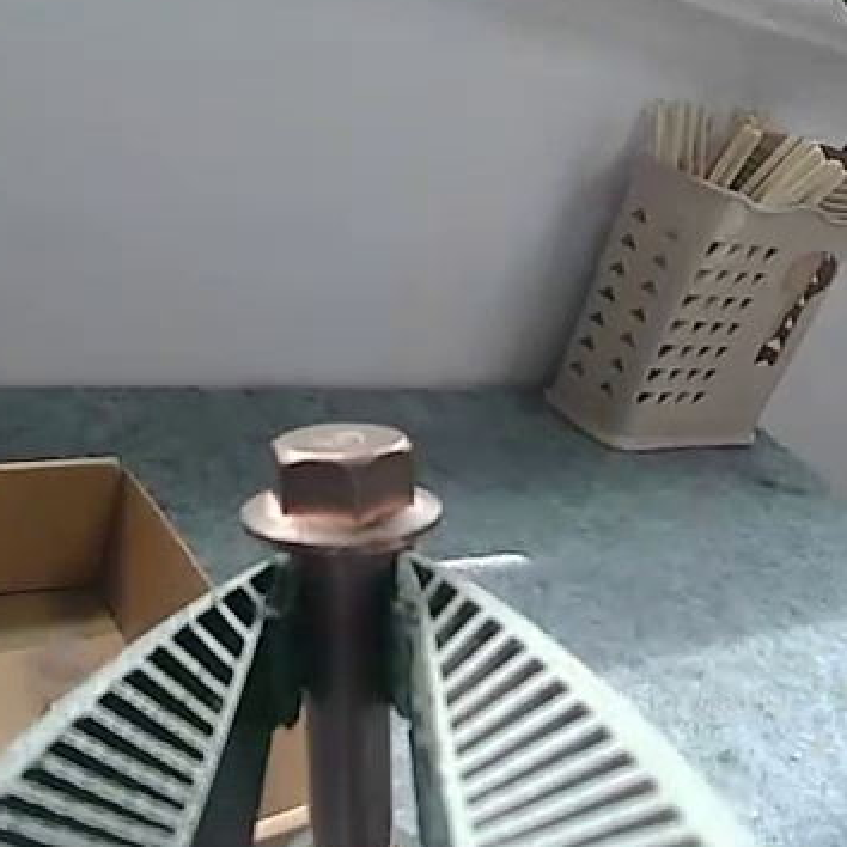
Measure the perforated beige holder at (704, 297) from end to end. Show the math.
Physical size ≈ 15.4 cm
Edge pixels: (651, 447), (747, 200)
Size in the image = sqrt((747 - 651)^2 + (447 - 200)^2) = 265 px
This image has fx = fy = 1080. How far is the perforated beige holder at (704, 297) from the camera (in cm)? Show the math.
Depth = focal length * physical size / size in the image = 1080 * 15.4 / 265 = 62.8 cm
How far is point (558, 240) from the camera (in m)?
0.61
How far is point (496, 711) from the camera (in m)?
0.10
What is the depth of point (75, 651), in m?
0.35
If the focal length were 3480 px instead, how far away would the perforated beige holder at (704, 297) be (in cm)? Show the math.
Depth = focal length * physical size / size in the image = 3480 * 15.4 / 265 = 202.2 cm
